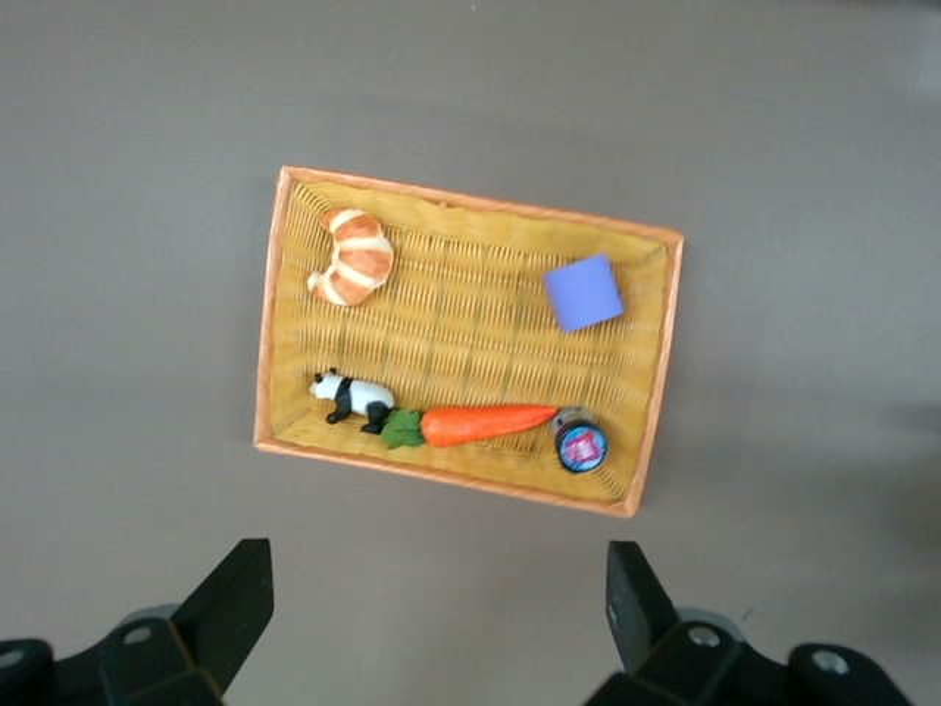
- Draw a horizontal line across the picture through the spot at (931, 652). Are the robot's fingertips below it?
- No.
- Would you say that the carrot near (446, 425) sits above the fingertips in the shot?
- Yes.
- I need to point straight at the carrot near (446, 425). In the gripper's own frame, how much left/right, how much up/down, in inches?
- It's 0.8 inches left and 1.8 inches down in the gripper's frame.
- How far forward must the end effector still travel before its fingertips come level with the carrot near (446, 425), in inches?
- 17.0 inches from the fingertips.
